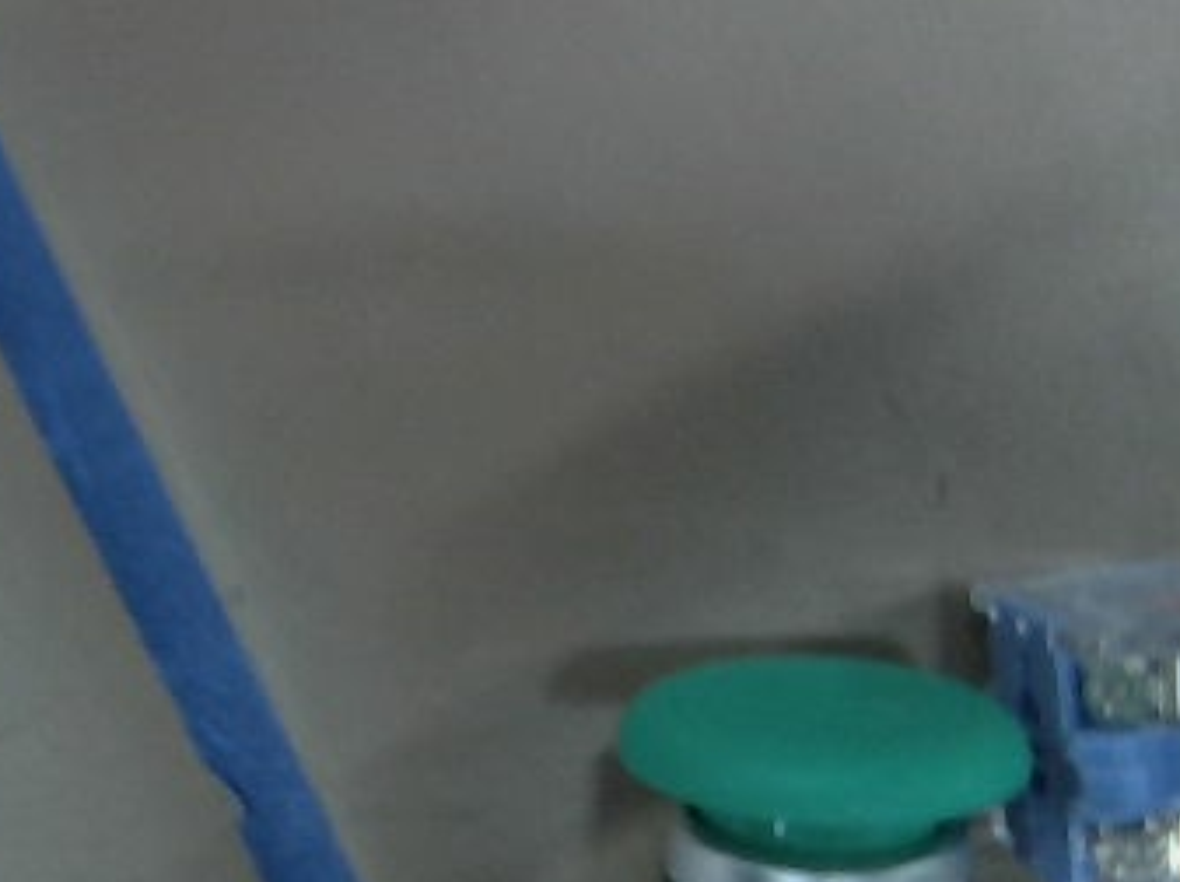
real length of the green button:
3.7 centimeters
